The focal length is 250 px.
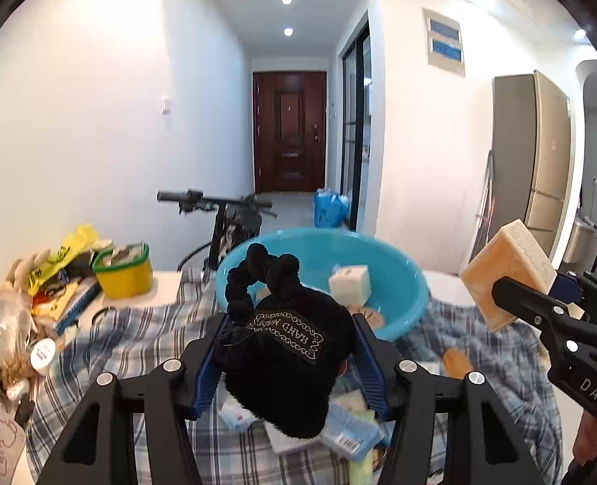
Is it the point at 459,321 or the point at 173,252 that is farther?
the point at 173,252

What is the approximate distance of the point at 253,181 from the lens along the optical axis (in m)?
3.94

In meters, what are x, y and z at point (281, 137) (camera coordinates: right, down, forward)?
(-0.265, -1.743, 3.794)

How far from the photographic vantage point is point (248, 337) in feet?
0.27

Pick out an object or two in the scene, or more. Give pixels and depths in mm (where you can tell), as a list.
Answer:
- blue basin (405, 303)
- black fuzzy hair accessory (286, 355): 82 mm

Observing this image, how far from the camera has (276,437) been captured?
0.20 meters

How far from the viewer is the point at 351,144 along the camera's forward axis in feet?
8.47

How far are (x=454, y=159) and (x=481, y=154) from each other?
0.926ft

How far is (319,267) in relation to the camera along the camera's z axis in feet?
1.74

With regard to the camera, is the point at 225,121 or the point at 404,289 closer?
the point at 404,289

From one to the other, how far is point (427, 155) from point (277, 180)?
9.883 feet

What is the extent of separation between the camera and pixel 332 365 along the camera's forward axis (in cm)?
8.7

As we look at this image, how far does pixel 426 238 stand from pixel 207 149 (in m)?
1.82

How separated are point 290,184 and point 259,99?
1.58 m

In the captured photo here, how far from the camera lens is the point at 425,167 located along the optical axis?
143.4 cm

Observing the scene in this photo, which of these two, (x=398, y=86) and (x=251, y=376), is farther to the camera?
(x=398, y=86)

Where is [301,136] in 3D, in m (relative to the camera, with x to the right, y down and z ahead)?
(0.062, -1.752, 3.792)

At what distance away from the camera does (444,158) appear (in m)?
1.40
